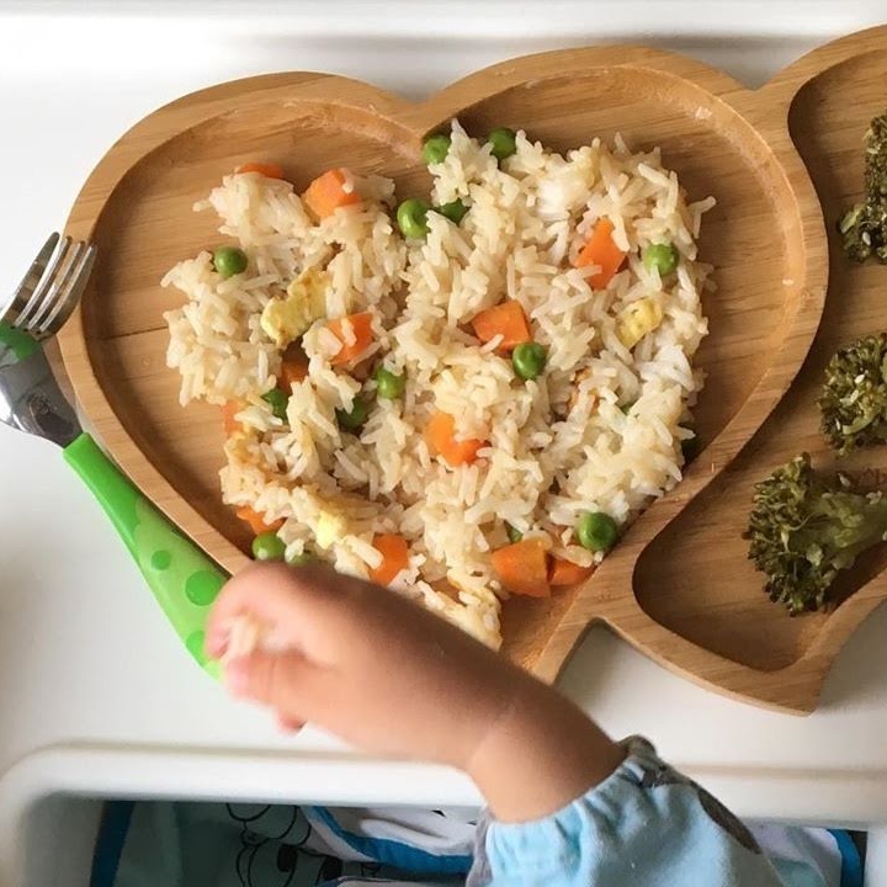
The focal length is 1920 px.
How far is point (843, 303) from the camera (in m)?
0.577
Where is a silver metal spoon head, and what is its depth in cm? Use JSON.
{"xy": [21, 388], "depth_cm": 58.4}
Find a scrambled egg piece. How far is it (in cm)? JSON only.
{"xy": [297, 307], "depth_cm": 57.5}
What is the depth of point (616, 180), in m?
0.573
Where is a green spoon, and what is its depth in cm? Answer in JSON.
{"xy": [113, 494], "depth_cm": 57.6}
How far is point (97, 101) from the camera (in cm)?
60.2
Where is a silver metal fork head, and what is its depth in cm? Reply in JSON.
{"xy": [30, 308], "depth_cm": 56.7}
